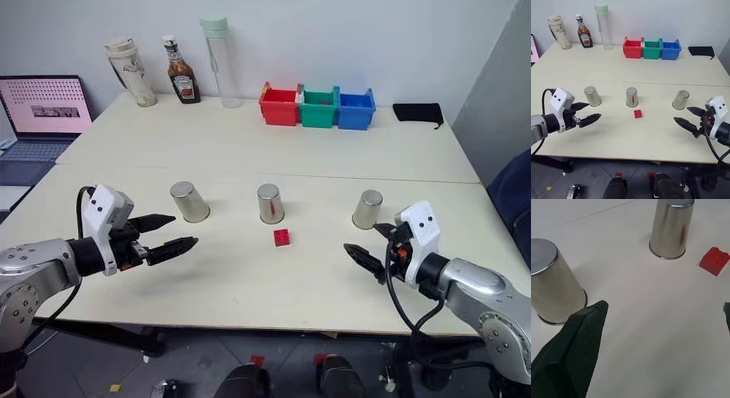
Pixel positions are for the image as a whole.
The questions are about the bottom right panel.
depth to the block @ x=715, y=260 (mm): 253
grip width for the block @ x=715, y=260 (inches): 1.3
